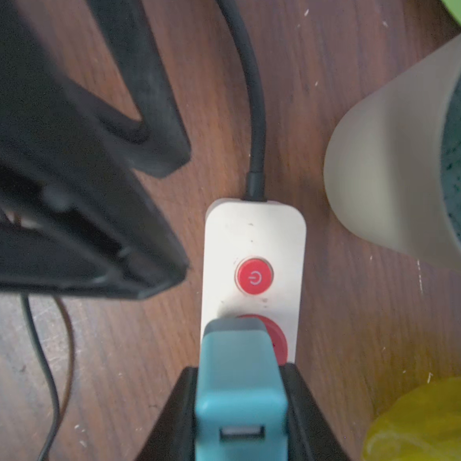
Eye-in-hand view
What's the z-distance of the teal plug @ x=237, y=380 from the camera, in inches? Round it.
~3 inches
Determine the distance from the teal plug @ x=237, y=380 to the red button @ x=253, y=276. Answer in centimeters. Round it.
~5 centimeters
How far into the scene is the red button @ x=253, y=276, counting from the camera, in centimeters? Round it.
~12 centimeters
